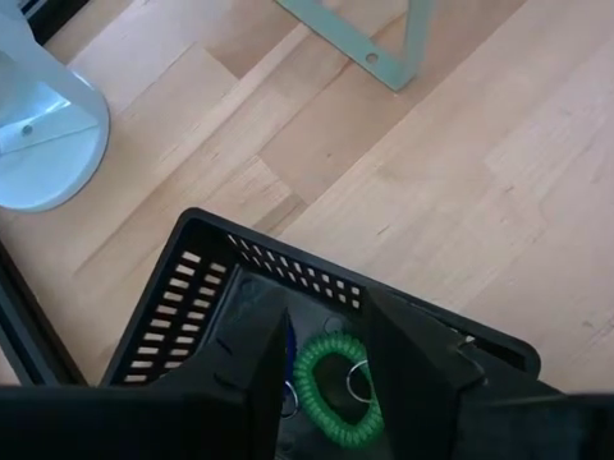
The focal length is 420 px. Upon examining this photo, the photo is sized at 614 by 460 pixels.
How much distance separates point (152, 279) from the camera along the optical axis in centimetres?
18.3

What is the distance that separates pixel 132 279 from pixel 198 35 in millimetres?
167

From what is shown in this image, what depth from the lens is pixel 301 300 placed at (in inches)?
8.64

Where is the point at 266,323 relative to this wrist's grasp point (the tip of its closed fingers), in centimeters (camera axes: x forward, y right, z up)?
(-2.9, -1.2, 0.2)

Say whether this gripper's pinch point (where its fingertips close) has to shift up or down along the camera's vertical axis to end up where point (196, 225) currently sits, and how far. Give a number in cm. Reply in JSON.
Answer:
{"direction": "up", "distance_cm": 2.2}

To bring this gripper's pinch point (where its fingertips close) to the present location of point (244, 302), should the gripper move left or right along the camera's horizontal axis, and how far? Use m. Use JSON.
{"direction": "left", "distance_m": 0.039}

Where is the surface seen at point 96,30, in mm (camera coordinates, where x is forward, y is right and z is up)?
(293, -153, 146)

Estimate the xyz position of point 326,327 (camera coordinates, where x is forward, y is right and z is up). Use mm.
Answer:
(214, 10, -51)

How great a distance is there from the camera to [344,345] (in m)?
0.203

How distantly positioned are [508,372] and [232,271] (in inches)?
6.97

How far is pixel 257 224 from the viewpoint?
0.237 meters

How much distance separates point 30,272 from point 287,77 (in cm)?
20.7

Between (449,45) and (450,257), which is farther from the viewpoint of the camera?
(449,45)

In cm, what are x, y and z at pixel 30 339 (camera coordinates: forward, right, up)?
(22.6, -15.8, -6.2)

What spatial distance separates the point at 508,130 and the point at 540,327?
0.334ft

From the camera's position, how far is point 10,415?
0.034 m

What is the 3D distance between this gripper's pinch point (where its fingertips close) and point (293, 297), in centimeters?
11.3

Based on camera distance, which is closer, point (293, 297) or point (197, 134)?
point (293, 297)

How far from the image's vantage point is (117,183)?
26.0cm

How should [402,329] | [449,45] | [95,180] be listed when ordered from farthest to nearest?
[95,180], [449,45], [402,329]

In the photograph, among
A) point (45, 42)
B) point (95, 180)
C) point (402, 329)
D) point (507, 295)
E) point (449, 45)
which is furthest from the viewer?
point (45, 42)

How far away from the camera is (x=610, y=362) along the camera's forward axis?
19.1cm

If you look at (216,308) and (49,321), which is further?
(49,321)

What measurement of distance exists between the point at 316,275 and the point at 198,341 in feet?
0.279

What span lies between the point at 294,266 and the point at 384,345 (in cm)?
9.9

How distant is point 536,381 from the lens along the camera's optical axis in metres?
0.063

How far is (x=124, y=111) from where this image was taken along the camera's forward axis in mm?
272
